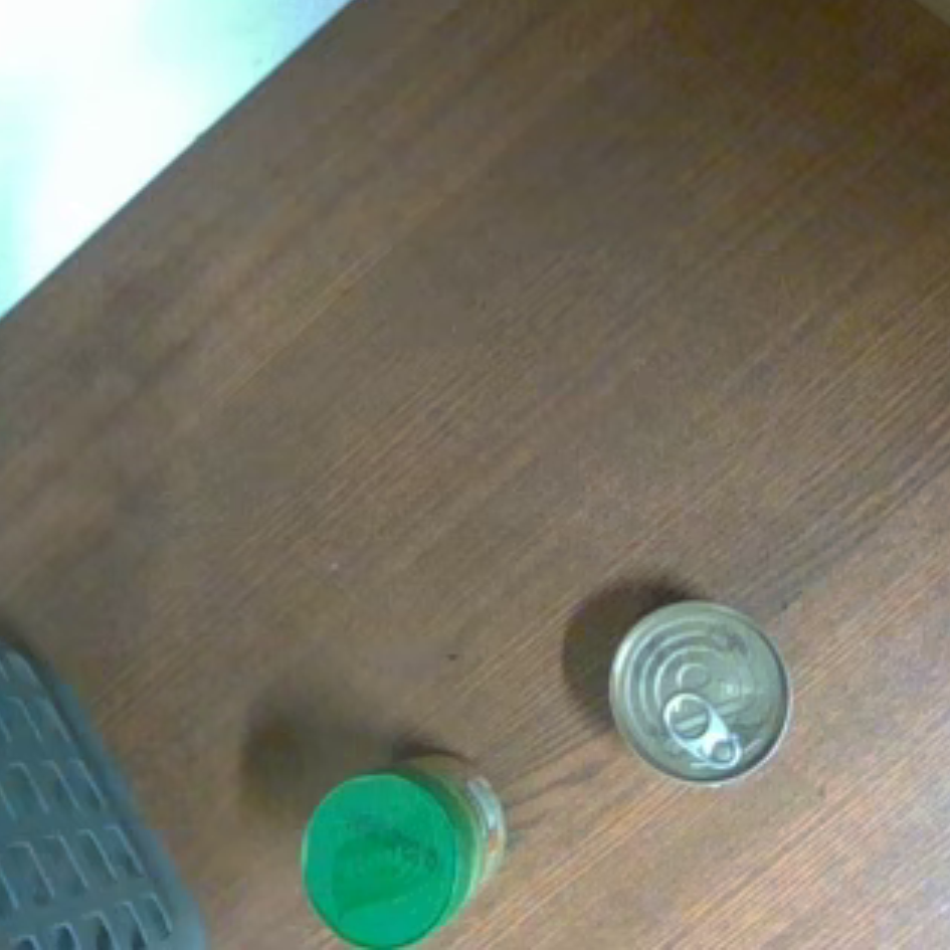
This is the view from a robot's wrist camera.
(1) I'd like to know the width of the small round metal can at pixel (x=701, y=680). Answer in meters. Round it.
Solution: I'd estimate 0.07 meters.
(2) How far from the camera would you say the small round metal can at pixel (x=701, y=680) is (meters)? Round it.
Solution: The camera is 0.42 meters from the small round metal can at pixel (x=701, y=680).
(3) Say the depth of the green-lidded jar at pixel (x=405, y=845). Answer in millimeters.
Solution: Looks like 379 millimeters.
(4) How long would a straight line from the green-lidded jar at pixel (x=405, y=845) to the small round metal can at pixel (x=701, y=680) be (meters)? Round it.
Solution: Just about 0.14 meters.
